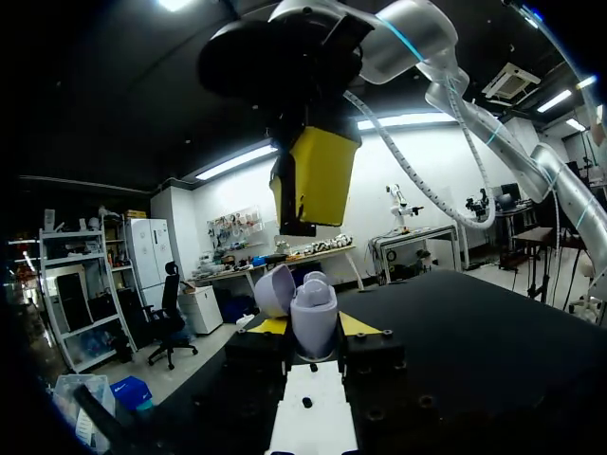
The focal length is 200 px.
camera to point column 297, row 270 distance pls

283.1 centimetres

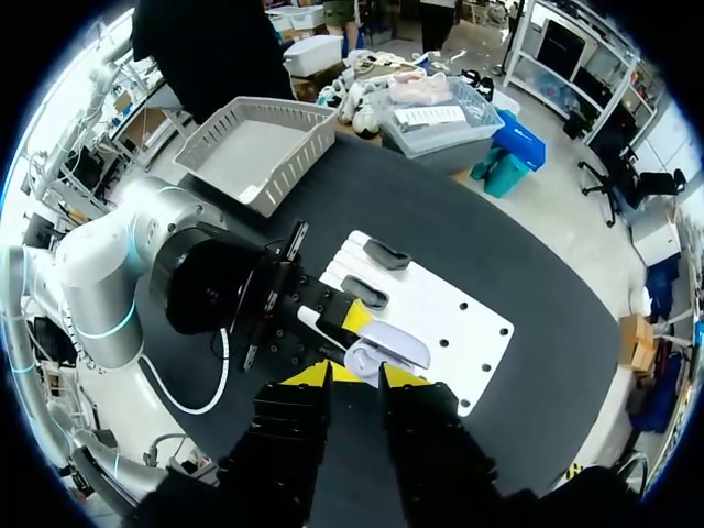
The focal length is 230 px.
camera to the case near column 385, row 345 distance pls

12.4 centimetres

